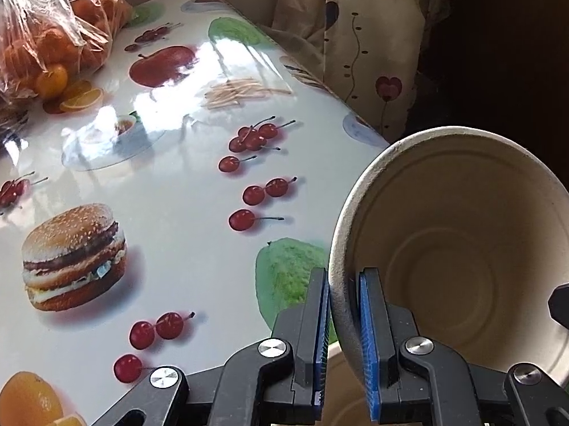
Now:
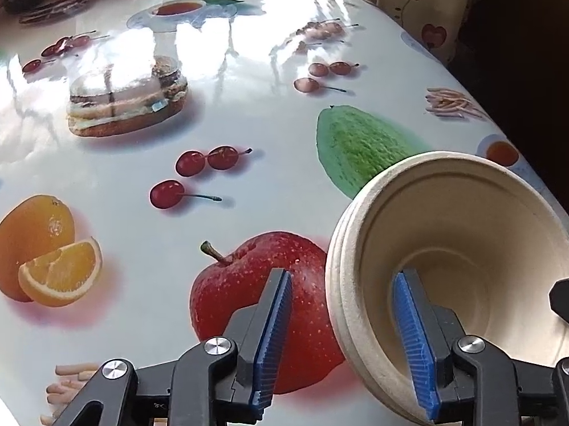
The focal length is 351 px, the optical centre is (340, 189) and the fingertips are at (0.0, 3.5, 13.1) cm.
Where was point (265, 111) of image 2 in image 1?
[204, 259]
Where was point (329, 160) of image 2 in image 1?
[270, 312]
